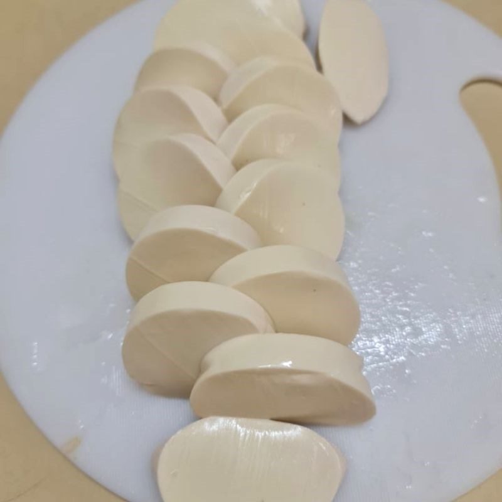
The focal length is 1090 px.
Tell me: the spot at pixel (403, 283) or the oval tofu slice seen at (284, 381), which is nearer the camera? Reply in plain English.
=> The oval tofu slice seen at (284, 381) is closer.
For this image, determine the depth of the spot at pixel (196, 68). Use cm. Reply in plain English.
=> Roughly 45.9 cm.
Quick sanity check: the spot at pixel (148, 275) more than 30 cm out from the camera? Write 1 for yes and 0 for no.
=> 1
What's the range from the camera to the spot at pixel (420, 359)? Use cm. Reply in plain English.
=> It's 42.8 cm away.
